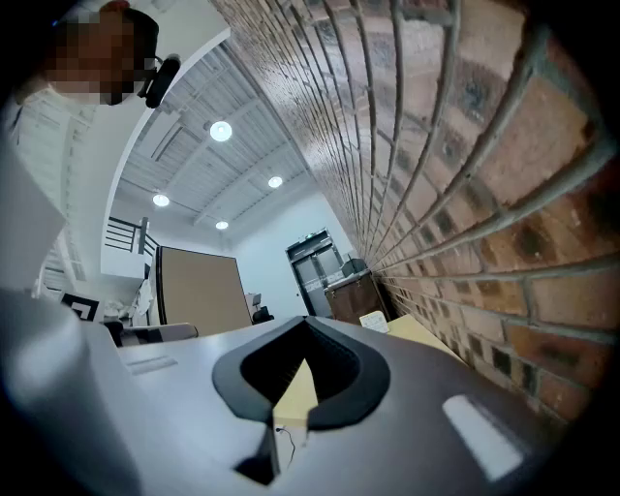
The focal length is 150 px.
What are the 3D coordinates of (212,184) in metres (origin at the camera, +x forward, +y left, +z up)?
(4.769, 3.668, 2.350)

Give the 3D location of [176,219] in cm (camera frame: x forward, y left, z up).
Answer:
(481.8, 547.6, 110.6)

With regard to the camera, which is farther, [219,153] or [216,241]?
[216,241]

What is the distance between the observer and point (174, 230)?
4604mm

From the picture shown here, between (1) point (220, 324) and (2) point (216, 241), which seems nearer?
(1) point (220, 324)

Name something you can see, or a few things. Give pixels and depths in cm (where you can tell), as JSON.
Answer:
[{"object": "card stand", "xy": [375, 321]}, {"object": "table", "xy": [421, 334], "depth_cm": 46.1}]

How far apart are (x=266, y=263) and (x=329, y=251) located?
2.666 m

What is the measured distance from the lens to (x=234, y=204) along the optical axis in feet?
20.207

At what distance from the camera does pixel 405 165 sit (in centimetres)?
21.5

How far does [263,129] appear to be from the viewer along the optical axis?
3799 mm

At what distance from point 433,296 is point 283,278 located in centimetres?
559.2

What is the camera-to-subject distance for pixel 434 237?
237mm

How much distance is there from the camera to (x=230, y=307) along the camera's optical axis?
139.3 centimetres

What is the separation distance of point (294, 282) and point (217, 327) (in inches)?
173.18

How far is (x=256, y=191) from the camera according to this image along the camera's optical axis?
19.665 feet

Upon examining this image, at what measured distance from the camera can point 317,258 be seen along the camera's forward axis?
5.520m

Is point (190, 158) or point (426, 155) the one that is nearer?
point (426, 155)

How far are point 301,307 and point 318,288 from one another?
965 millimetres
